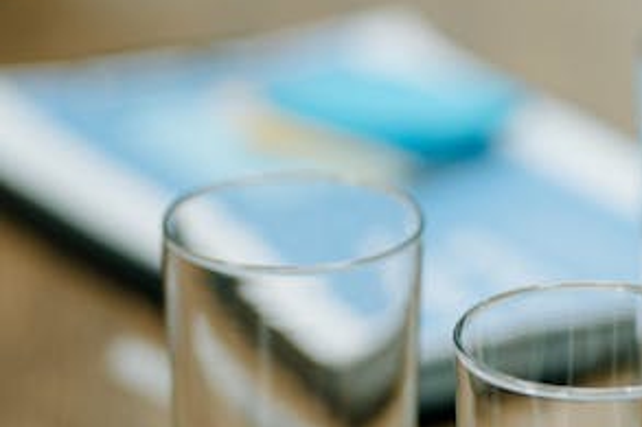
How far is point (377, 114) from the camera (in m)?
1.476
